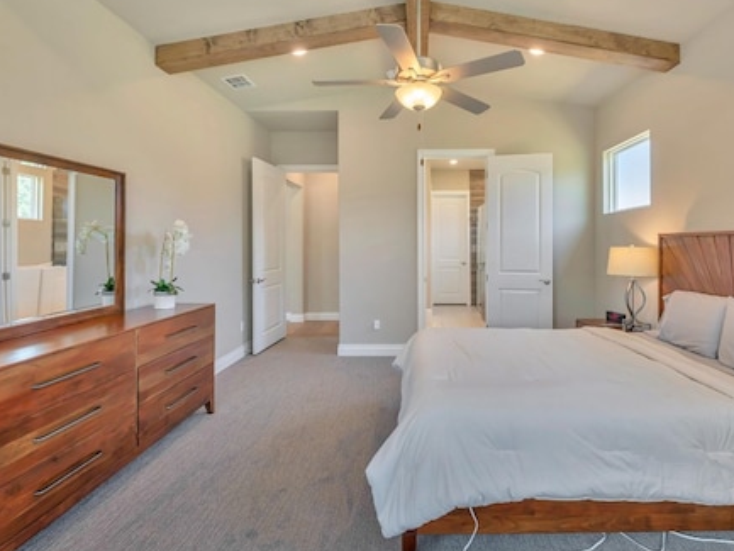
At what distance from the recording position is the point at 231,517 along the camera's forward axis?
2153mm

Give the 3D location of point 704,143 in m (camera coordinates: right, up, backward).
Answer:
(2.47, 0.97, -2.65)

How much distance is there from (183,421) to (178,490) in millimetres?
953

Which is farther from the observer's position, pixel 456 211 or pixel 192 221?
pixel 456 211

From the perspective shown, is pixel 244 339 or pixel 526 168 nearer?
pixel 526 168

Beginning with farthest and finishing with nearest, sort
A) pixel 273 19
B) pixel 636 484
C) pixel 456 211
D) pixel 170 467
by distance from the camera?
pixel 456 211, pixel 273 19, pixel 170 467, pixel 636 484

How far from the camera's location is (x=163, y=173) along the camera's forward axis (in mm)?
3607

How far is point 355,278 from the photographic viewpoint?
195 inches

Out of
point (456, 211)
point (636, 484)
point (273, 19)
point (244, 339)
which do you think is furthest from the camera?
point (456, 211)

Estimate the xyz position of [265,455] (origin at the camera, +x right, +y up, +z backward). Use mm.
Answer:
(-606, -1117, -2749)

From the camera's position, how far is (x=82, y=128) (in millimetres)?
2803

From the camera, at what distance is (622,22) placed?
9.01ft

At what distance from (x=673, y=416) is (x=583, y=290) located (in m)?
3.22

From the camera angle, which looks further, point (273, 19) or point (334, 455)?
point (273, 19)

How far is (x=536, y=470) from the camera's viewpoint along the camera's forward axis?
63.9 inches

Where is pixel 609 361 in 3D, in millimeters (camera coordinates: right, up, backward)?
(1374, -481, -2175)

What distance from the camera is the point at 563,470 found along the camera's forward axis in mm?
1609

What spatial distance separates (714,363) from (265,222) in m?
4.55

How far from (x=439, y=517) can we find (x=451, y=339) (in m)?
1.27

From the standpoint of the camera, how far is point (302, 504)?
7.25 ft

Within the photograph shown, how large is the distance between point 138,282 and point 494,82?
152 inches

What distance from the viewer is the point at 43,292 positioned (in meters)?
2.55

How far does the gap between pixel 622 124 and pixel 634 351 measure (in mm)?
2598
